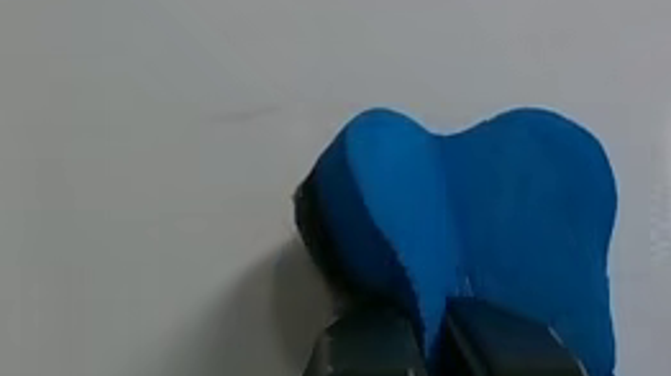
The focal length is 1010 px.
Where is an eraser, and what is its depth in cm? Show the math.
Position in the image: (475, 226)
Edge pixels: (323, 266), (608, 266)
Apparent size = 608 - 323 = 285 px
Actual size ~ 3.1 cm
Depth = focal length * actual size / apparent size = 1010 * 3.1 / 285 = 11.0 cm
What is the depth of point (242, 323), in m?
0.115
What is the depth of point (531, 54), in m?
0.132
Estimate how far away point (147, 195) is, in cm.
12.2
